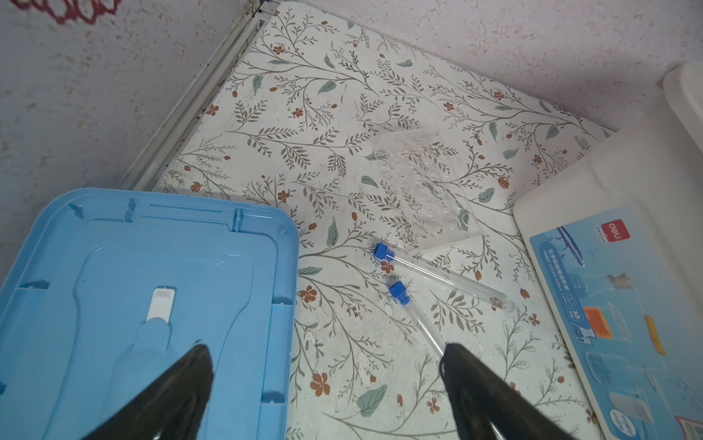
Q1. If you nudge a selection box from the blue cap at (399,292) to the blue lid at (113,245) on this image using arrow keys, do you press left or right? Format: JSON
A1. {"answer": "left"}

Q2. If the blue lid at (113,245) is the target, is a rightward correction in the camera view the wrong move? Format: JSON
A2. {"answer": "yes"}

